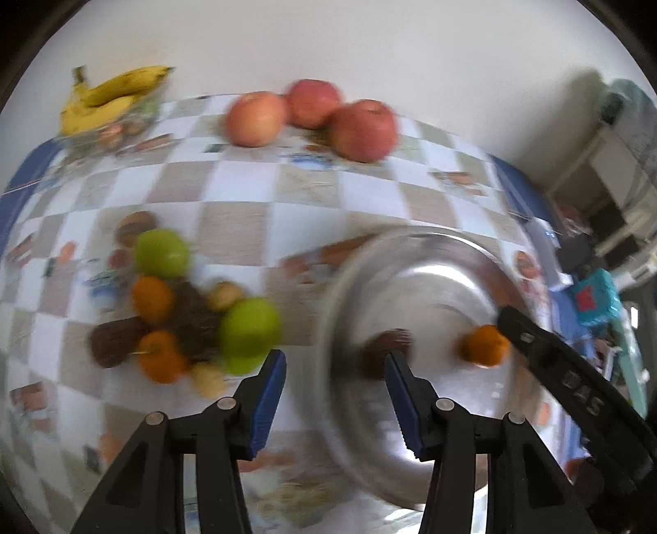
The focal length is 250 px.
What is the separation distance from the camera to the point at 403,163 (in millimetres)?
285

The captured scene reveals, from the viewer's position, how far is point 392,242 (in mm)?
186

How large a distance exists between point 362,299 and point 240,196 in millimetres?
139

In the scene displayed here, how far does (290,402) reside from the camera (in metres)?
0.156

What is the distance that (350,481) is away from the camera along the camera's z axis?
0.140m

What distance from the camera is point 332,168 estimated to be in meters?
0.244

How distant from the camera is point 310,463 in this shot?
0.141 meters

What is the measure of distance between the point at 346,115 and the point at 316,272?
17.6cm

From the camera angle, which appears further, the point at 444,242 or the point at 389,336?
the point at 444,242

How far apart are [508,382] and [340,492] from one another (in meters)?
0.185

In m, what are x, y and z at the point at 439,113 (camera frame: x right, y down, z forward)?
(0.185, -0.301, 0.329)

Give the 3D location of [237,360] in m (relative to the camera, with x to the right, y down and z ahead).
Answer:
(-0.056, 0.042, 0.137)

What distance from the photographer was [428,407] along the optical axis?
7.4cm

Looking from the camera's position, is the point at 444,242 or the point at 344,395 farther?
the point at 444,242

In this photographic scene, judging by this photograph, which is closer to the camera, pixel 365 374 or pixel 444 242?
pixel 365 374

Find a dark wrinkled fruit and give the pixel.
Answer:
[384,353]

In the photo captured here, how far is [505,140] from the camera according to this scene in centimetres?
35.1

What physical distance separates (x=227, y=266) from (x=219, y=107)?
0.273m
